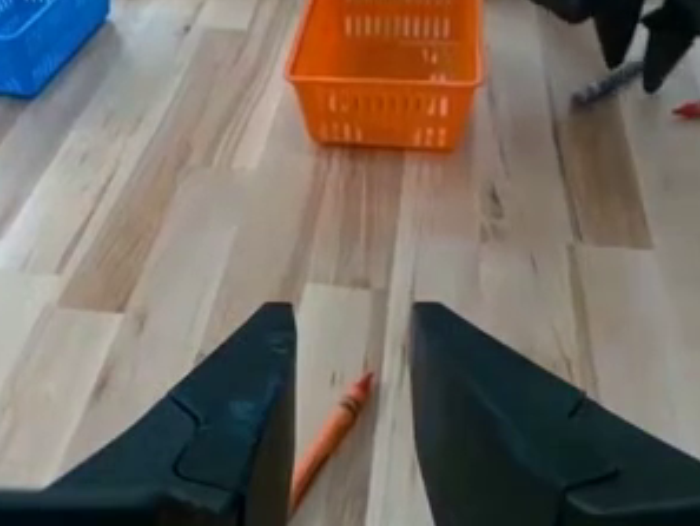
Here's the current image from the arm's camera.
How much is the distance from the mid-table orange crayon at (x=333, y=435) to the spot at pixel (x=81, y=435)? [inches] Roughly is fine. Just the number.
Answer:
4
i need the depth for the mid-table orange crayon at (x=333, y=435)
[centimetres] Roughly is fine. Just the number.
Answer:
33
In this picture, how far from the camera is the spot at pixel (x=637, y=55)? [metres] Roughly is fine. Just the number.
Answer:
0.54
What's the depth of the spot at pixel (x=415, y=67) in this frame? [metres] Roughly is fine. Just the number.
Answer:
0.53
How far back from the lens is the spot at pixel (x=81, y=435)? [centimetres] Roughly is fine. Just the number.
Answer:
34
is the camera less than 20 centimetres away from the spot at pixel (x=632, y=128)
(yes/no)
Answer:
No
